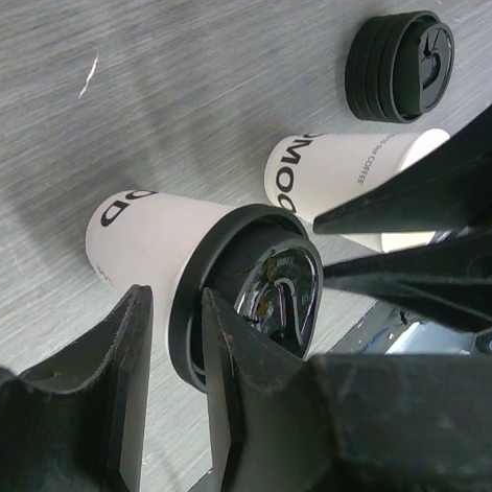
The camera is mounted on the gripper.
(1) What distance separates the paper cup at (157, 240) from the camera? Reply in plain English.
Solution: Its depth is about 18.7 cm.
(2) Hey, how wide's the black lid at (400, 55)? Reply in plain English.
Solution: roughly 9.3 cm
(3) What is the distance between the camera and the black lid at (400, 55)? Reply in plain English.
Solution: Around 32.2 cm.
